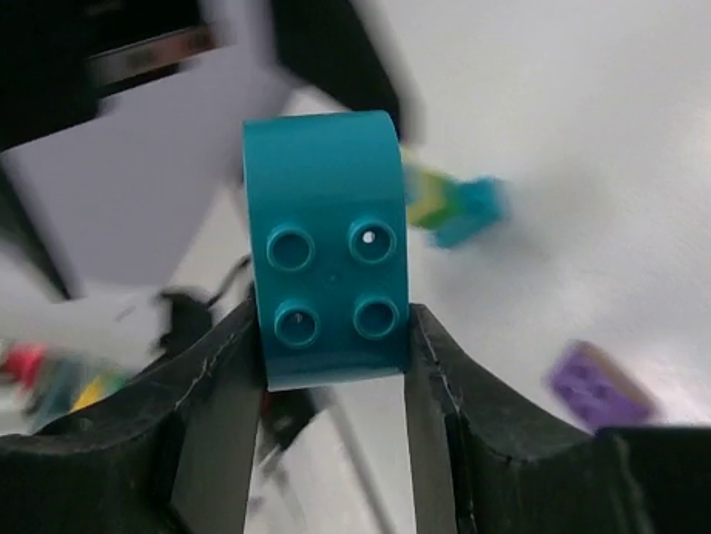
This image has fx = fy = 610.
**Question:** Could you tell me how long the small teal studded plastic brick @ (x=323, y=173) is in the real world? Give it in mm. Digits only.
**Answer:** 57

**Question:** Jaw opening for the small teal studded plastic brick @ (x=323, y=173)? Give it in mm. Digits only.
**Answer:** 31

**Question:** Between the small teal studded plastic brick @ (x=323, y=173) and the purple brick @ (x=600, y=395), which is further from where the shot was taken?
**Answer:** purple brick

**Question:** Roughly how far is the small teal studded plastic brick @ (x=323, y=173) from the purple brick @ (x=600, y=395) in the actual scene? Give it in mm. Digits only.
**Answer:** 288

